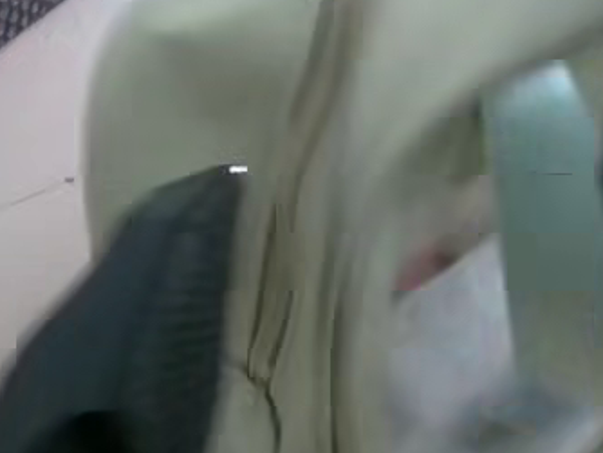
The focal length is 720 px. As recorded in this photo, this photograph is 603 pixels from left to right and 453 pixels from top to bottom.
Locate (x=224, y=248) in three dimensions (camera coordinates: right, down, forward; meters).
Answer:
(-0.010, 0.003, 0.102)

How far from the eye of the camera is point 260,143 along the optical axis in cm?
11.4

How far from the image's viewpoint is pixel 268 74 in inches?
4.31

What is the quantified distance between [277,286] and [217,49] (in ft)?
0.133

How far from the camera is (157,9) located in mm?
112

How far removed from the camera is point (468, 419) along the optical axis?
20.6 cm

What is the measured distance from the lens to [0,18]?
411 millimetres

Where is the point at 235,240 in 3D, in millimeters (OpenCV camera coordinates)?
(-10, 2, 113)

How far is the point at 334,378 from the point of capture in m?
0.120

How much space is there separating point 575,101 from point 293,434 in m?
0.074

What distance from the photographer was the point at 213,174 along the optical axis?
11.2 centimetres

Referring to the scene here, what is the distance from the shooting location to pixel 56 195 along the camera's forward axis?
1.050 ft

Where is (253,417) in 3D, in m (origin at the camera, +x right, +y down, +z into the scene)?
(-0.008, 0.033, 0.127)

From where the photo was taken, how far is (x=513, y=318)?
133 mm
